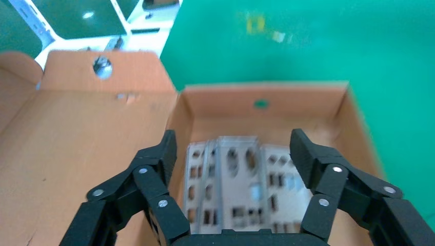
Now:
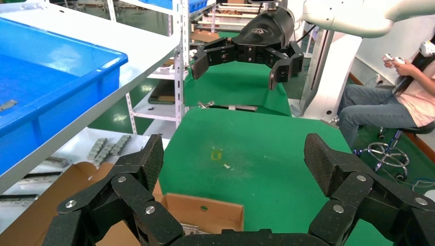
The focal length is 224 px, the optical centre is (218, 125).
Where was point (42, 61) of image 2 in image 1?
out of view
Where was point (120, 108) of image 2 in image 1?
[117, 29]
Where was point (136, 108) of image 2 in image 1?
[130, 19]
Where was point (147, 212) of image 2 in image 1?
on the gripper
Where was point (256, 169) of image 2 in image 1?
[334, 30]
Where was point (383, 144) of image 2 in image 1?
out of view
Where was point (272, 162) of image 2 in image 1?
[359, 15]
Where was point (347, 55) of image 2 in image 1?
out of view
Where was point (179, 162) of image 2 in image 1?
[196, 45]
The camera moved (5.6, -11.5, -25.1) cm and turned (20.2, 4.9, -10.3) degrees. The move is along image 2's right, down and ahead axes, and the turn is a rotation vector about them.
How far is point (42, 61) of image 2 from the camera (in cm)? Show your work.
Same point in image 1: out of view, so can't triangulate
Depth by eye ≈ 43.8 cm
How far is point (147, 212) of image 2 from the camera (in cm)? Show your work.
Same point in image 1: it moves with the camera, so can't triangulate
Depth by eye ≈ 8.4 cm
